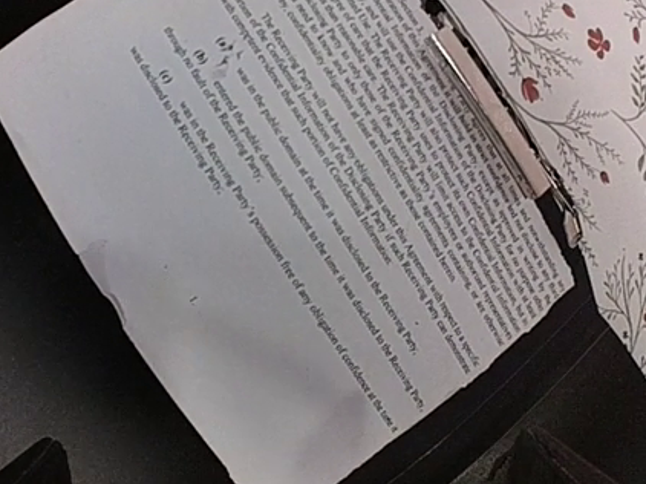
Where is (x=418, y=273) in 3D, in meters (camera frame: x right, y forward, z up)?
(0.034, 0.182, -0.011)

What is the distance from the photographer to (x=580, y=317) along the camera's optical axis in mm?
215

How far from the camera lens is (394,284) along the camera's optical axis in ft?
0.591

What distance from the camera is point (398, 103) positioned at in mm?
177

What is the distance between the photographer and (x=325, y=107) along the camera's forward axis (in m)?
0.171

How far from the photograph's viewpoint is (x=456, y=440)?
193 millimetres

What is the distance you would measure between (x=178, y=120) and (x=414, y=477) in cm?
15.7

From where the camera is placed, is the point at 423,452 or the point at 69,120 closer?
the point at 69,120

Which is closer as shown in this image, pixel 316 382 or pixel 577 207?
pixel 316 382

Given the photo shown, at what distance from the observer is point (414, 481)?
0.189 meters

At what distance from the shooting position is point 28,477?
0.248 ft

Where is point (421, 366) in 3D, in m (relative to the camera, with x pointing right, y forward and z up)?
(0.036, 0.184, -0.045)

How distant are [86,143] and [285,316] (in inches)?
3.39

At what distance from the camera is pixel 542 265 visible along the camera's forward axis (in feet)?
0.636

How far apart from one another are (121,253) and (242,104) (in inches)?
2.44

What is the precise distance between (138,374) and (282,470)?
0.197 ft

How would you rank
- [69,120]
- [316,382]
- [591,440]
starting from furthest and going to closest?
[591,440], [316,382], [69,120]
